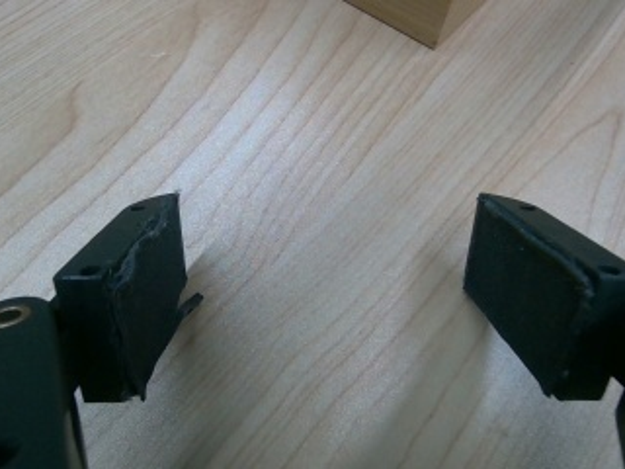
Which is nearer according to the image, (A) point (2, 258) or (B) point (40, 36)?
(A) point (2, 258)

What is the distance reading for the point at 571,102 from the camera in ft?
0.433

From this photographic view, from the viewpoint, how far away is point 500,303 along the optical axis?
3.04 inches

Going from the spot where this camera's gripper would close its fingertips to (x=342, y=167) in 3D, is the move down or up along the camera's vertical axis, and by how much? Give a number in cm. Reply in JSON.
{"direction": "up", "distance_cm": 2.1}

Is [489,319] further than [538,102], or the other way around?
[538,102]

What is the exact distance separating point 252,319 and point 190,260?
0.072 feet

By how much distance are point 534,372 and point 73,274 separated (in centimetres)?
7.3

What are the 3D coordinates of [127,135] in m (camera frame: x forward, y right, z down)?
(0.121, -0.054, -0.029)

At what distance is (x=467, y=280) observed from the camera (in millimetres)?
103

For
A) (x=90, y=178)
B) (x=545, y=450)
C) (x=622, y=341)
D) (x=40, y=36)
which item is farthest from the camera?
(x=40, y=36)

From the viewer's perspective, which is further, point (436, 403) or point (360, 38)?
point (360, 38)

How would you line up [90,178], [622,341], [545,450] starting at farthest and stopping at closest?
[90,178], [545,450], [622,341]

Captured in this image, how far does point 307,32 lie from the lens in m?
0.141

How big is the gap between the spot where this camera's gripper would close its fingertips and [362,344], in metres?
0.028

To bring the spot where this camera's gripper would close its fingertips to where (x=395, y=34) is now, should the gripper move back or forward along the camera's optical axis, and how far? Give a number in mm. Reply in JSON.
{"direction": "forward", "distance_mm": 30}

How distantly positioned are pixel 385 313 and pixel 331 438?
30 millimetres

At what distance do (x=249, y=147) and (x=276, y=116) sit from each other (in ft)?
0.045

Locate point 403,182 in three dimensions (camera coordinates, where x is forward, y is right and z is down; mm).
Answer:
(117, 25, -14)

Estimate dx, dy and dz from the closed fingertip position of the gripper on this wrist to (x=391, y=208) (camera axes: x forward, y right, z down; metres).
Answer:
(0.002, 0.015, -0.009)

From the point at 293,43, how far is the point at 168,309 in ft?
0.317

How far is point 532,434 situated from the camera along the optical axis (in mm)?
91

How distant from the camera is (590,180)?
4.72 inches

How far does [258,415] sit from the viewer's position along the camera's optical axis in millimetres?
91

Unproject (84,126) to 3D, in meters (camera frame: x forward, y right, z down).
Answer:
(0.122, -0.067, -0.032)

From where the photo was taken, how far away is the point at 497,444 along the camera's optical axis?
0.295ft

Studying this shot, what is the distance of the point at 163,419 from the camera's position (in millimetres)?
89

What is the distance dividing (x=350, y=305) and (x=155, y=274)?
4.6 centimetres
